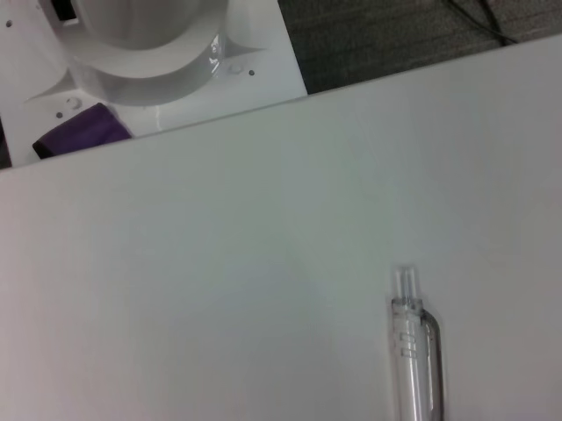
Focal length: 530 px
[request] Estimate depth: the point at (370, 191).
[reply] 7.7 inches
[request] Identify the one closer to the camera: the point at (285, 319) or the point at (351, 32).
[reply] the point at (285, 319)
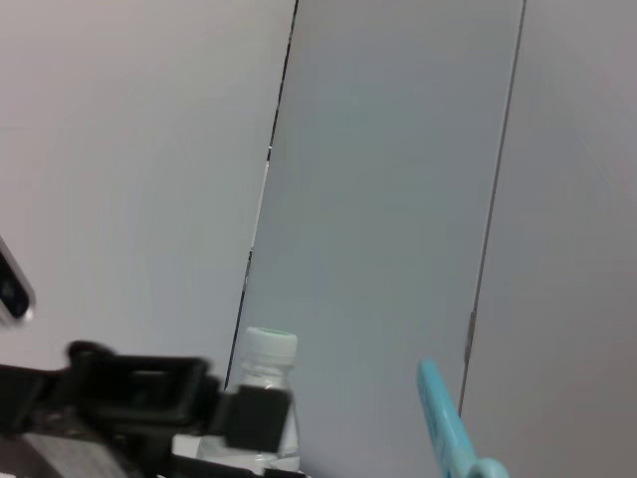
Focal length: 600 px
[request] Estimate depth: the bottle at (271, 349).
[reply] 13.5 inches
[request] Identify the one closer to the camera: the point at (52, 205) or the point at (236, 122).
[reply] the point at (52, 205)
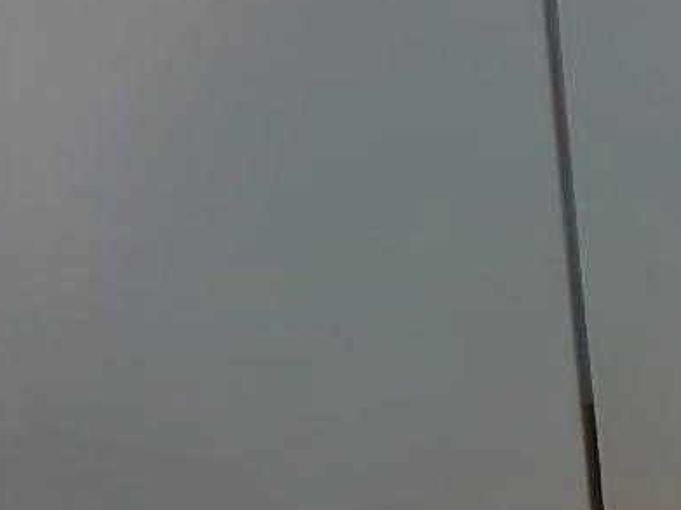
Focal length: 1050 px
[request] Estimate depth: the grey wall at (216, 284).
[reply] 17.1 inches
